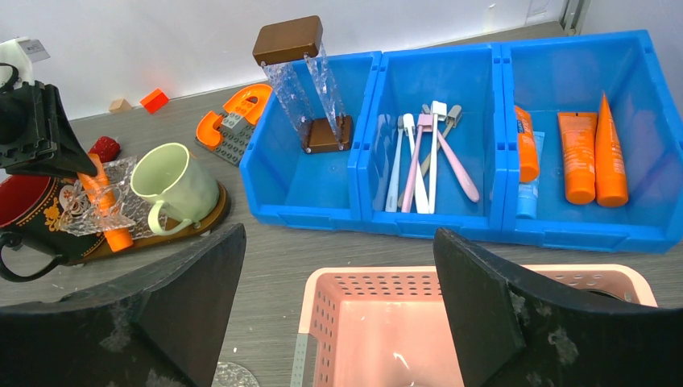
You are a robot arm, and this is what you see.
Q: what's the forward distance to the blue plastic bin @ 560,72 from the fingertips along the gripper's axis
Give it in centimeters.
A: 31.9 centimeters
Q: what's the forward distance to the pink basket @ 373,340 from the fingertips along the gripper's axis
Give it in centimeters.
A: 3.8 centimeters
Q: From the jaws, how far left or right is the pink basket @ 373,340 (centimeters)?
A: 3.6 centimeters right
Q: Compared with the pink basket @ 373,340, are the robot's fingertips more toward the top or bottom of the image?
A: top
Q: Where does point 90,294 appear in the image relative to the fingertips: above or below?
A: below
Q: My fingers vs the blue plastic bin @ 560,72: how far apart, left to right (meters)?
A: 0.280 meters right
